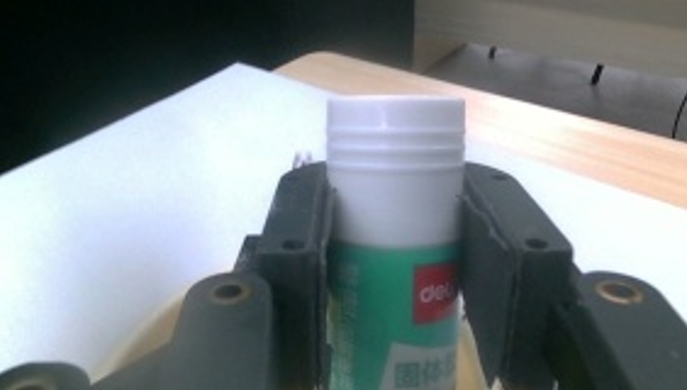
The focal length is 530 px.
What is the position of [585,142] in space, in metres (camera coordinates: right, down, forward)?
(0.172, -0.037, 0.372)

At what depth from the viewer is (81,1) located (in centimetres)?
84.4

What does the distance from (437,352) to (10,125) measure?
3.089 ft

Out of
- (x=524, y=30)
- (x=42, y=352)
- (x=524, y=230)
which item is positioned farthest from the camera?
(x=524, y=30)

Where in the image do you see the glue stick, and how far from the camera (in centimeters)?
(393, 286), 9.1 centimeters

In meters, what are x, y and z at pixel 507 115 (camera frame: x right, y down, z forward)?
(0.129, -0.062, 0.413)

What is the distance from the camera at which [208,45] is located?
1023 millimetres

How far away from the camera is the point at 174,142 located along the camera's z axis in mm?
406

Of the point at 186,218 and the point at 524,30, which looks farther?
the point at 524,30

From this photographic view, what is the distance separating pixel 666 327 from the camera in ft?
0.204

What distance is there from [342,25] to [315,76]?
2.324 feet

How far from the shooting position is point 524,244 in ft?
0.243

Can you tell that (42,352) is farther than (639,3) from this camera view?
No

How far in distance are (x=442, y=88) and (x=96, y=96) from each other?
691 millimetres

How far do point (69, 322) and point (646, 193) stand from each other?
13.15 inches

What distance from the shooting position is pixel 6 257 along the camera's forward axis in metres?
0.320

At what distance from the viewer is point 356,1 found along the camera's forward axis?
46.30 inches

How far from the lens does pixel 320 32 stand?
1145mm
